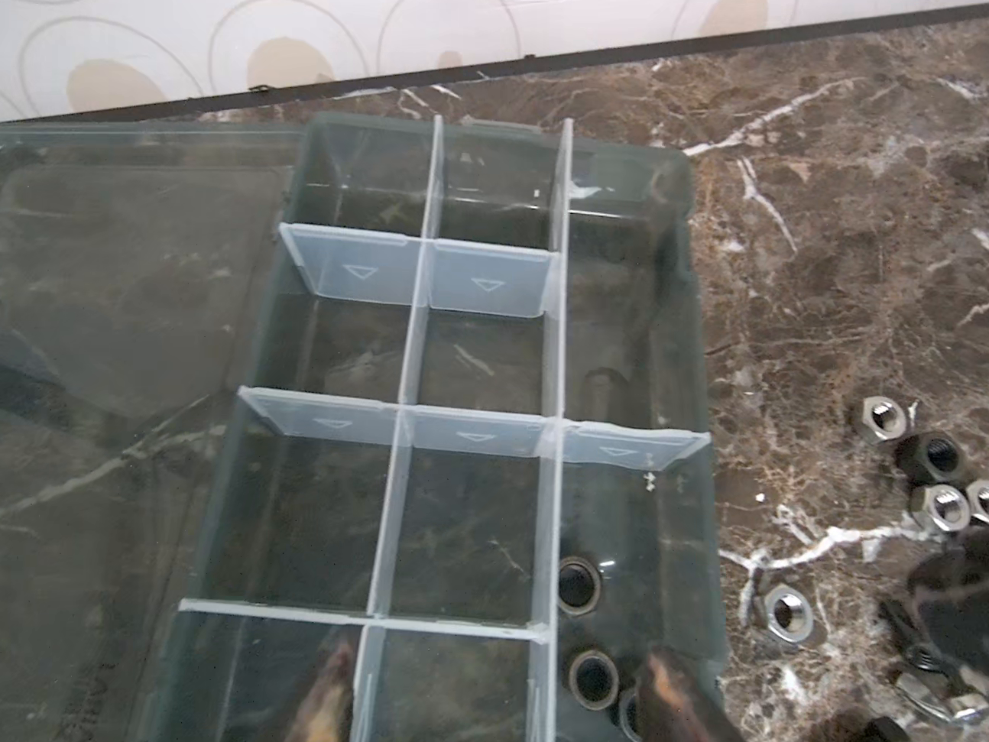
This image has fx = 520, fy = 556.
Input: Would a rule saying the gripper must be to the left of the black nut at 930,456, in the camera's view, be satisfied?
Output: yes
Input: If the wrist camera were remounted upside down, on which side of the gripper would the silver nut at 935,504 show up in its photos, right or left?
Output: left
